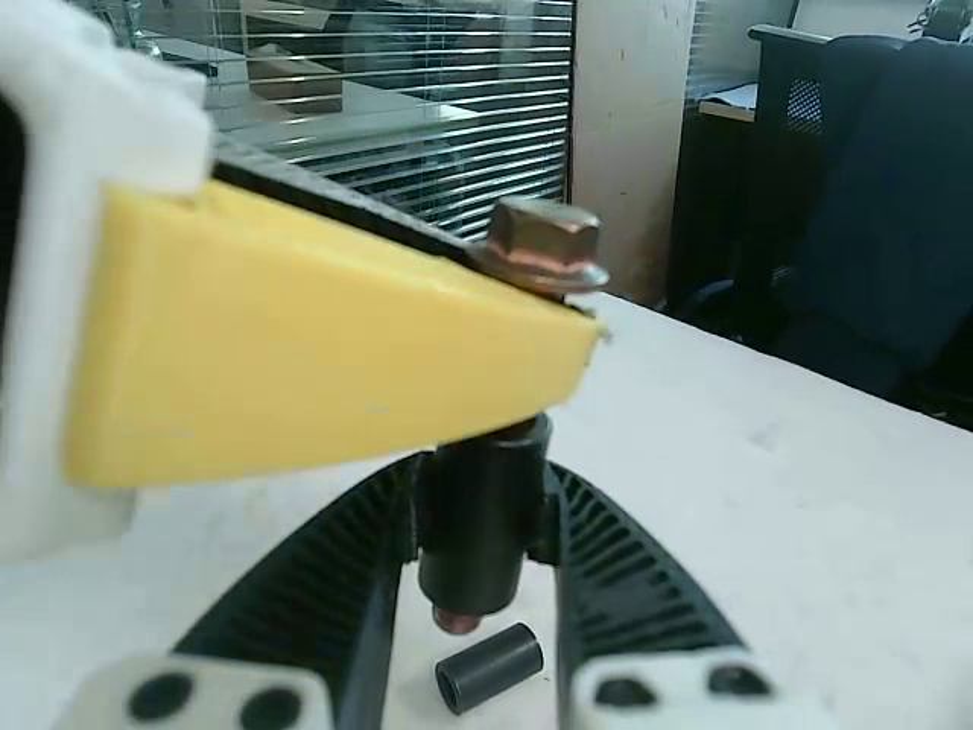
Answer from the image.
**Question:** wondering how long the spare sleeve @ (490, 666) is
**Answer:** I'd say 3.8 centimeters.

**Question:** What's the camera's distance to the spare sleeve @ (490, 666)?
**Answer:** That's 23.4 centimeters.

